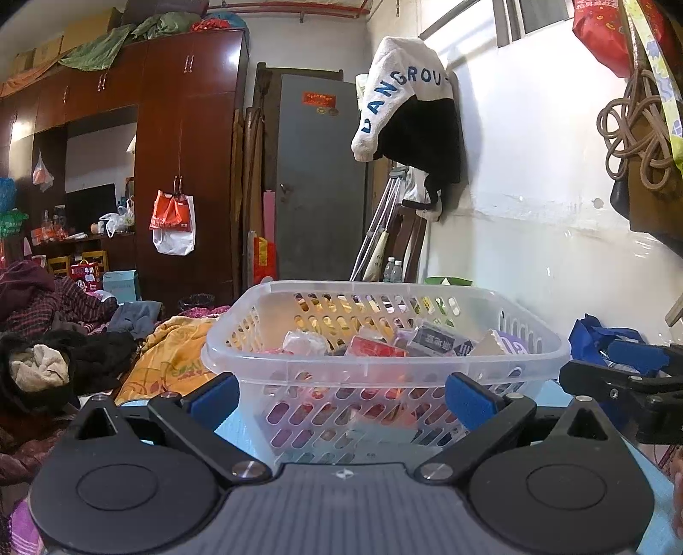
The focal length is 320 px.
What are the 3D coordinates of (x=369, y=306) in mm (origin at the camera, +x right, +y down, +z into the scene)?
(32, 3, 361)

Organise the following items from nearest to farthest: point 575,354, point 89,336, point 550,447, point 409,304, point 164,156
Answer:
point 550,447 < point 409,304 < point 575,354 < point 89,336 < point 164,156

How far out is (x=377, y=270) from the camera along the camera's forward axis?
6.026ft

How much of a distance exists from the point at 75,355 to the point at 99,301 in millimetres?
579

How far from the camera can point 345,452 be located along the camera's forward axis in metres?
0.230

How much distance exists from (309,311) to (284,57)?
2.908 m

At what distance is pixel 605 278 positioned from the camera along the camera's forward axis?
577 millimetres

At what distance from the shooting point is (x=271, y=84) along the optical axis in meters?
2.232

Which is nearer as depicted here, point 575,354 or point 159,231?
point 575,354

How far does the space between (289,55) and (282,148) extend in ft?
3.249

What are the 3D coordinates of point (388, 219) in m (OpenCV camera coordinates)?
(0.274, -0.482, 1.774)

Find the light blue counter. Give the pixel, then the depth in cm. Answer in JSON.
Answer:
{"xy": [550, 391], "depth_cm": 35.9}

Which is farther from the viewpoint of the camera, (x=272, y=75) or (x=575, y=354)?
(x=272, y=75)

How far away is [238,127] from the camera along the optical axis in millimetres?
2051

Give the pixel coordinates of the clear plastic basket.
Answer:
[384,363]

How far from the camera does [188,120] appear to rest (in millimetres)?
1808

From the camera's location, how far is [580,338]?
0.560m

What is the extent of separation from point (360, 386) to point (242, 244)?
94.38 inches

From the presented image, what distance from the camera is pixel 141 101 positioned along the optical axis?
1654 millimetres
